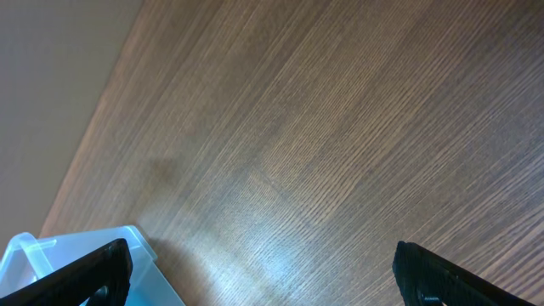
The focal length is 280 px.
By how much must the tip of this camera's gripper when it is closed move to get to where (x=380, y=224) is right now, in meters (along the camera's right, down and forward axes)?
(0.106, 0.035, 0.168)

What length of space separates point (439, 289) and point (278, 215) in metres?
0.24

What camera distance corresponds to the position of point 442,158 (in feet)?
0.79

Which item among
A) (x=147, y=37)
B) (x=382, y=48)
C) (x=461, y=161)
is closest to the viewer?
(x=461, y=161)

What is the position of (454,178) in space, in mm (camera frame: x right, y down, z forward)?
(160, 23, 237)

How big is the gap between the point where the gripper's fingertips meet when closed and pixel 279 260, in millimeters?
229

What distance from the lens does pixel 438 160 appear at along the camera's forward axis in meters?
0.24

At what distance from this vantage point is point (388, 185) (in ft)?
0.85

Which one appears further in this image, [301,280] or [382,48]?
[301,280]

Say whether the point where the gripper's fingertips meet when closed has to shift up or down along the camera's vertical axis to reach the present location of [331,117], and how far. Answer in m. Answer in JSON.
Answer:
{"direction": "up", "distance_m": 0.070}

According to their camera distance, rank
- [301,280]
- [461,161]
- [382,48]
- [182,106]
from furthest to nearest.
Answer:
[182,106] > [301,280] > [382,48] > [461,161]

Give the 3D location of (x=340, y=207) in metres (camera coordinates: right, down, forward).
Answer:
(0.072, 0.057, 0.279)

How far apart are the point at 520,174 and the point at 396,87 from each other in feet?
0.39

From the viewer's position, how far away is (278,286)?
0.31m

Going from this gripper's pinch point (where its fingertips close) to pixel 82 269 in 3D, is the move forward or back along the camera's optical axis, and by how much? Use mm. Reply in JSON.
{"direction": "back", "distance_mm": 25}

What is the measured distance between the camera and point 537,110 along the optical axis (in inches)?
8.43

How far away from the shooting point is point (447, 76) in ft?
0.79

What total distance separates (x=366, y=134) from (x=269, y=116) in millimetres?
108

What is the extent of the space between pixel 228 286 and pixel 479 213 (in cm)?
27.5

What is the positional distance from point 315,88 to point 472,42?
0.457ft

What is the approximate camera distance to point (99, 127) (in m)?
0.44

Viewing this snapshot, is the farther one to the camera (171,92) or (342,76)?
(171,92)

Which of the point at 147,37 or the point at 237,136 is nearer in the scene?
the point at 237,136

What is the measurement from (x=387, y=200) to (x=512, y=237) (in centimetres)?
9.6

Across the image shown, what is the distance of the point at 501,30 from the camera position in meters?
0.22

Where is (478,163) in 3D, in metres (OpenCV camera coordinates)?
(0.176, 0.010, 0.230)

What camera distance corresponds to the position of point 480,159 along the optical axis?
229mm
